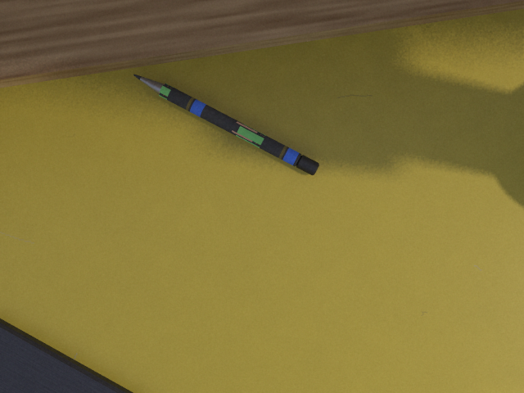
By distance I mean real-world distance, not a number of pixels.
how far away is the spot at (194, 23) from the spot at (154, 84)
=> 1.7 inches
what is distance of the pen near (232, 125) to the camera
=> 16.8 inches
Estimate the distance that separates the pen near (232, 125) and the spot at (207, 20).
=> 2.5 inches
Report the depth value at the spot at (154, 84).
=> 16.9 inches
